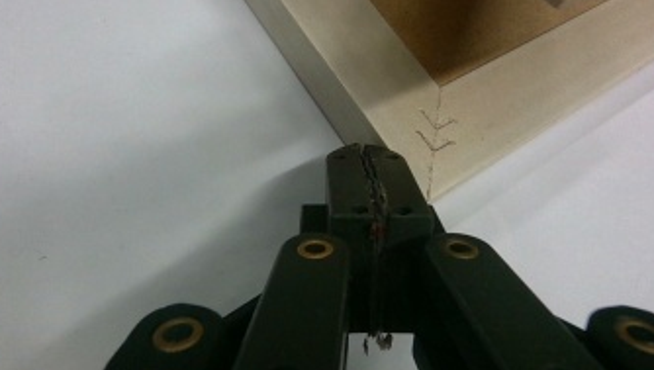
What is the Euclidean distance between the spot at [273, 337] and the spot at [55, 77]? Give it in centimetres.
about 10.2 cm
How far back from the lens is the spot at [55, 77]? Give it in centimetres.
about 11.3 cm
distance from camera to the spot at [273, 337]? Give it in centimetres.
about 5.4 cm
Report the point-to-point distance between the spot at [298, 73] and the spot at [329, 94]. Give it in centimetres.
about 1.3 cm
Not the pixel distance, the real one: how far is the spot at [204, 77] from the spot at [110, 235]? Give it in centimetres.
about 5.0 cm
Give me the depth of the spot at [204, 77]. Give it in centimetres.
about 12.1 cm
